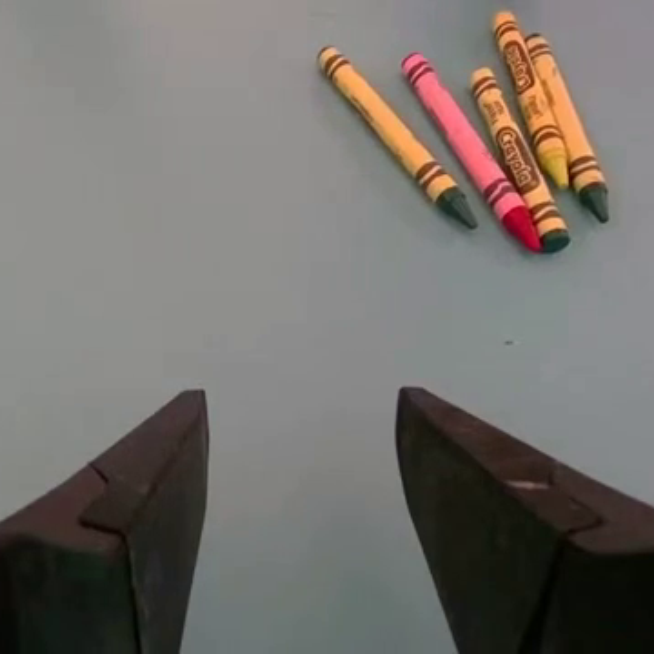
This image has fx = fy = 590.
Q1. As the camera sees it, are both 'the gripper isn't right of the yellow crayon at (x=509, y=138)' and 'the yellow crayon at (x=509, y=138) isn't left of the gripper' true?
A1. yes

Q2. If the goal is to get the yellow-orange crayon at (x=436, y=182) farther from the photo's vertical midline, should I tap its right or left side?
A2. left

